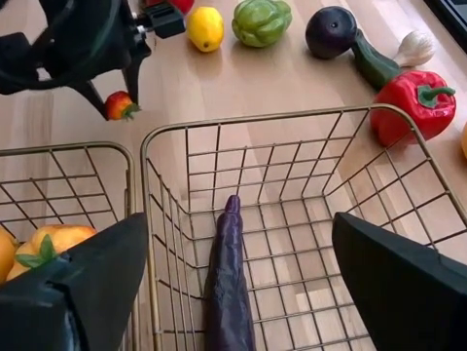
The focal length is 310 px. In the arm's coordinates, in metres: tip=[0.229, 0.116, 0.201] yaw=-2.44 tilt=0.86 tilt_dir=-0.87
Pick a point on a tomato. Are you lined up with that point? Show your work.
Tomato: at (120, 105)
Spot straight below the gripper: (227, 297)
Error right in the image ~ -0.115 m
Error up in the image ~ 0.195 m
Image right, in the arm's axes = (cos(yaw), sin(yaw)) = (cos(-2.44), sin(-2.44)) = (-0.764, -0.645)
Image up, in the arm's axes = (-sin(yaw), cos(yaw)) = (0.645, -0.764)
Move = error right * image right + error up * image up = -0.115 * (-0.764, -0.645) + 0.195 * (0.645, -0.764) = (0.214, -0.075) m
Goal = tip + move = (0.229, 0.116) + (0.214, -0.075) = (0.443, 0.041) m
Length of the move = sqrt(0.214**2 + (-0.075)**2) = 0.227 m
Lined up (within 0.02 m)? 0.227 >= 0.02, so no
